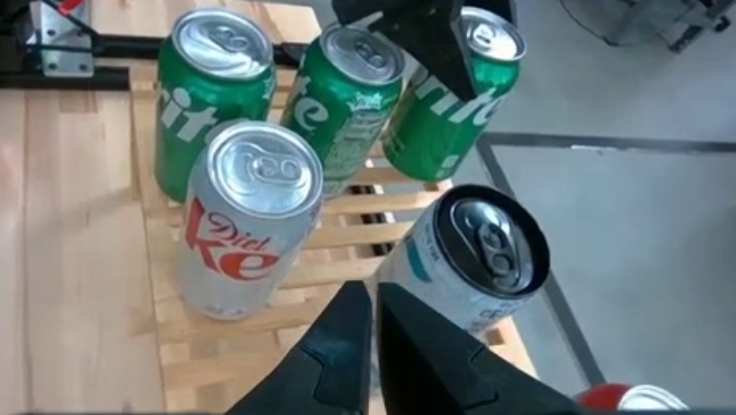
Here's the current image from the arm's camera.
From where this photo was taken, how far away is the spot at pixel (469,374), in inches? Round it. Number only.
3
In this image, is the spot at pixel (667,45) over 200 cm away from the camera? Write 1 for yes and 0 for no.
1
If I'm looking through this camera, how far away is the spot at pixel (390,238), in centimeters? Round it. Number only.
39
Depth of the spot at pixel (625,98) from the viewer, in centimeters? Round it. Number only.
274
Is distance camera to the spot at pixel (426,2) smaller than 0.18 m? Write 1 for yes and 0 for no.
0
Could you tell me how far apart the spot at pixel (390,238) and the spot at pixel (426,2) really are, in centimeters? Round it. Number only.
17
